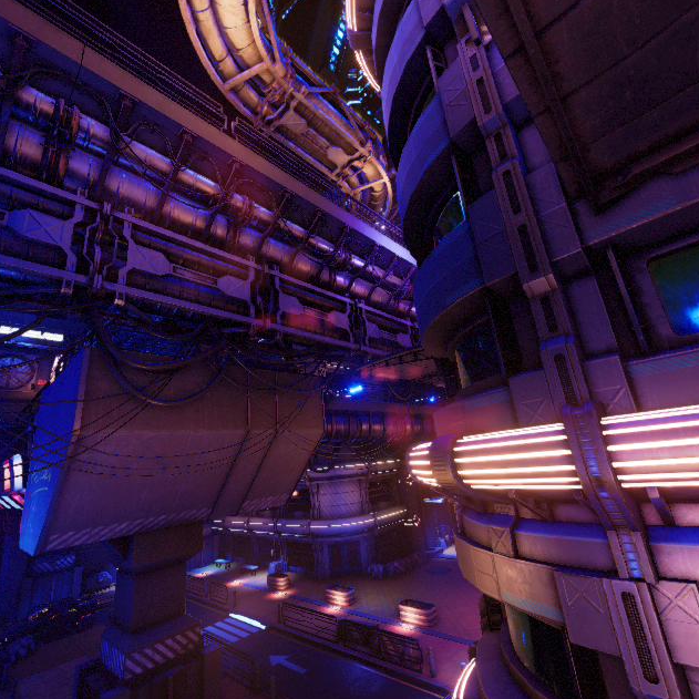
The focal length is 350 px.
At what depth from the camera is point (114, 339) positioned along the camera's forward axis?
31107 millimetres

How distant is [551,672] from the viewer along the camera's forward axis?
5.26 metres

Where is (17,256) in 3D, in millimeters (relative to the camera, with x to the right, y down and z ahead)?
(-7730, -2162, 8270)

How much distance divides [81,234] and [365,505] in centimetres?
2953

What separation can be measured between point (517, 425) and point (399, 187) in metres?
6.49

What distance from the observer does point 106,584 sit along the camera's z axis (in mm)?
34065

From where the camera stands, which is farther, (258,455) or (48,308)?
(258,455)

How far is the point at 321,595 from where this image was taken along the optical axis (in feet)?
86.7

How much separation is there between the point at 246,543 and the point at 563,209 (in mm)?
43582

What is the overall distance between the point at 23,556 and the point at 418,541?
3401 centimetres

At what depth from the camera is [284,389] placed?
13.2m

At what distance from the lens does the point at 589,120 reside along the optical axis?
3.99m

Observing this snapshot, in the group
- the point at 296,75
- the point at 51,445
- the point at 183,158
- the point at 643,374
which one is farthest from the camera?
the point at 296,75

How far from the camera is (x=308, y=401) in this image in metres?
17.4

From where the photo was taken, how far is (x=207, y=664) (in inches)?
541

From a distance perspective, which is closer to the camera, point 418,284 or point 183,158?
point 418,284

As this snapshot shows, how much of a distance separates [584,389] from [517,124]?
188 inches

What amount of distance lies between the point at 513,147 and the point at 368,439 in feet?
64.8

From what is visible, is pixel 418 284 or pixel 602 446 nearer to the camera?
pixel 602 446

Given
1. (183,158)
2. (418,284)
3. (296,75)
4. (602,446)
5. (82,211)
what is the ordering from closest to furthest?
1. (602,446)
2. (418,284)
3. (82,211)
4. (183,158)
5. (296,75)

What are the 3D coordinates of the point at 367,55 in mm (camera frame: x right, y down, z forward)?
(612, -10029, 12136)

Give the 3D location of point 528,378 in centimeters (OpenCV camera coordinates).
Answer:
(248, 40, 489)

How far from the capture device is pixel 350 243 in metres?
15.9
